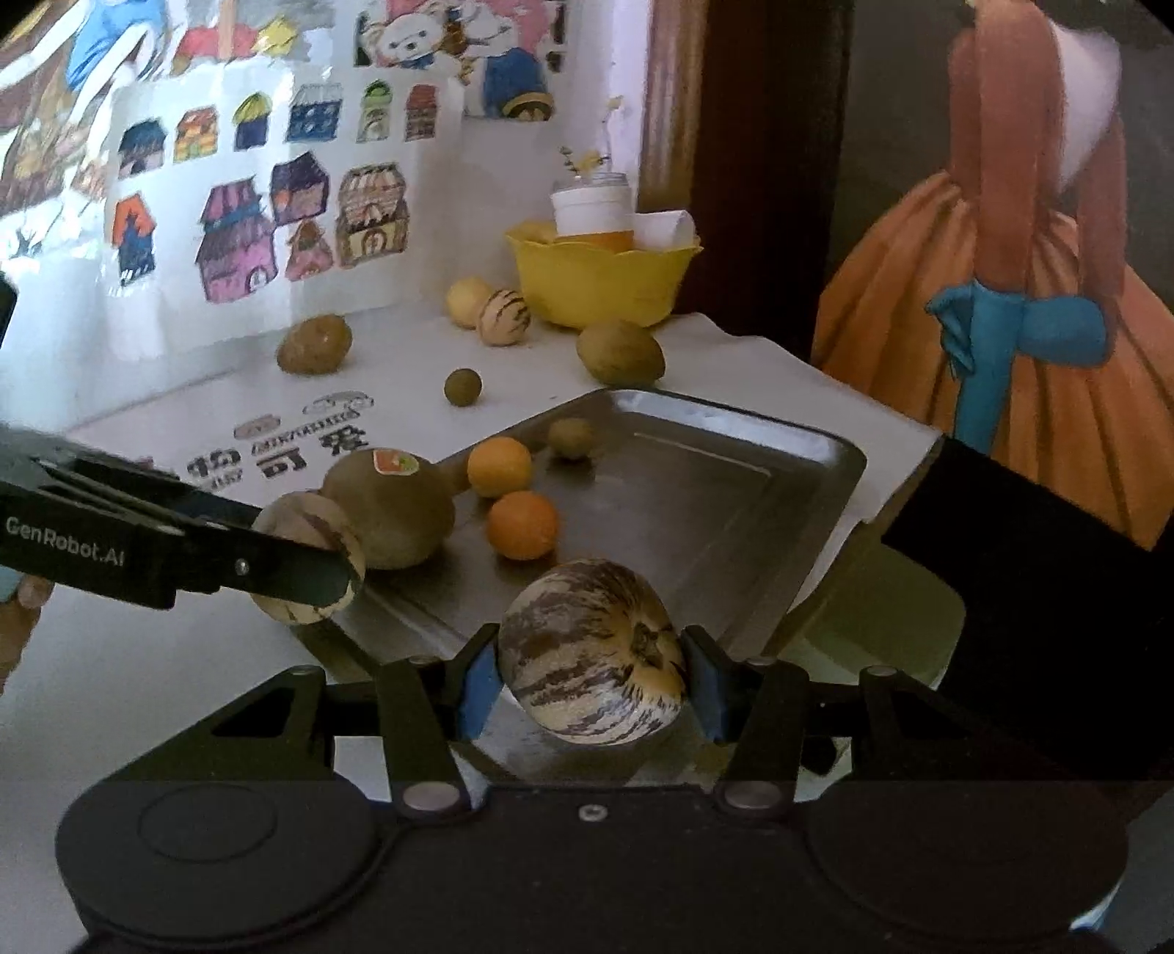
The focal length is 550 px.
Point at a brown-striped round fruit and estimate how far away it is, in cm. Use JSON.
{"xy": [588, 650], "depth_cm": 11.8}
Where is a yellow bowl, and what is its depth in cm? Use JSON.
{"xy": [572, 282], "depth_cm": 49.7}
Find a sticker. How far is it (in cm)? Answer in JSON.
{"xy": [373, 210], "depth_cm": 45.4}
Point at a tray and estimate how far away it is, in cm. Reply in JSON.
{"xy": [715, 501], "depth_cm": 30.1}
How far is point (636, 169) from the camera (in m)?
0.584
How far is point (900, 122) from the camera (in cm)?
49.6
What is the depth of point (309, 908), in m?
0.034
